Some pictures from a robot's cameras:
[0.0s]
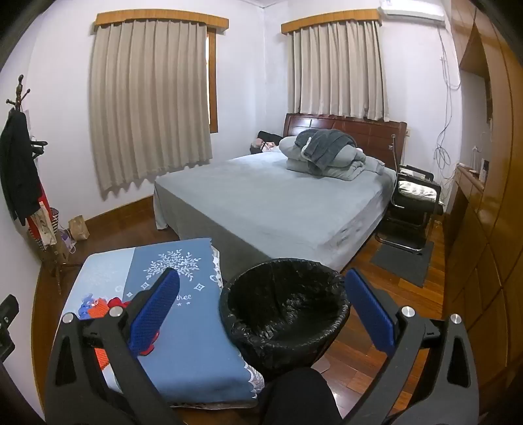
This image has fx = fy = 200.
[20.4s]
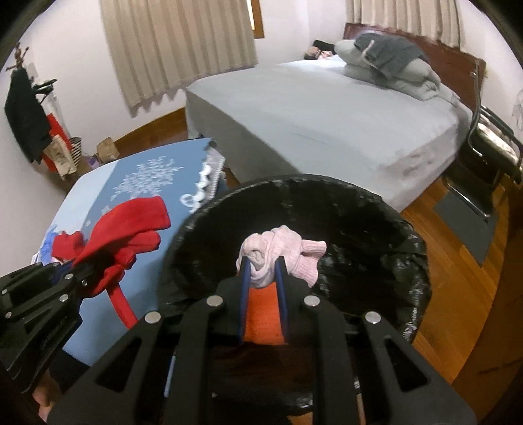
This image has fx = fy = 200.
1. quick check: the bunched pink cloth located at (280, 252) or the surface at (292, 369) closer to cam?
The bunched pink cloth located at (280, 252)
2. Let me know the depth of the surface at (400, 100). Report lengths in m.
0.76 m
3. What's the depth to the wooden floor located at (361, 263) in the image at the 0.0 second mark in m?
1.31 m
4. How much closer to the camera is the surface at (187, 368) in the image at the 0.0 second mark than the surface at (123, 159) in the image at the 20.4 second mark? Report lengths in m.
0.20 m
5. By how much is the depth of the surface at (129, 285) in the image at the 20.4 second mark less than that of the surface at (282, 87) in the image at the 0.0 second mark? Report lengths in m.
2.47 m
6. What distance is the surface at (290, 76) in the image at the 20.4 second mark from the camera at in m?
1.09 m
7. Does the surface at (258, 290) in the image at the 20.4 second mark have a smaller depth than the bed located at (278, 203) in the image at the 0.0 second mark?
Yes
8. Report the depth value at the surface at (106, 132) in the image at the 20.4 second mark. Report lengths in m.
1.58 m
